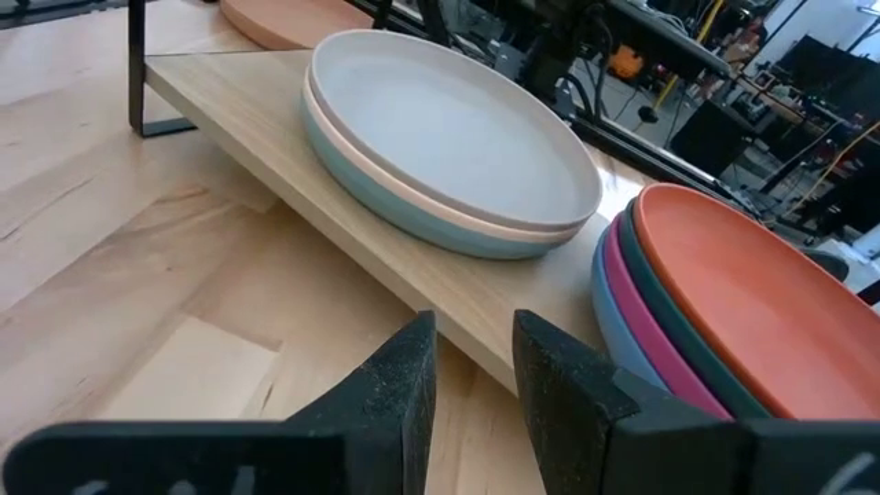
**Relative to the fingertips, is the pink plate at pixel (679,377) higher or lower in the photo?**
lower

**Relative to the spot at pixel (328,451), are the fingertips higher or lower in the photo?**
higher

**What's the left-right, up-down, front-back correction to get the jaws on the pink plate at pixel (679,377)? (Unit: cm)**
right 7.5 / down 4.3 / forward 3.7

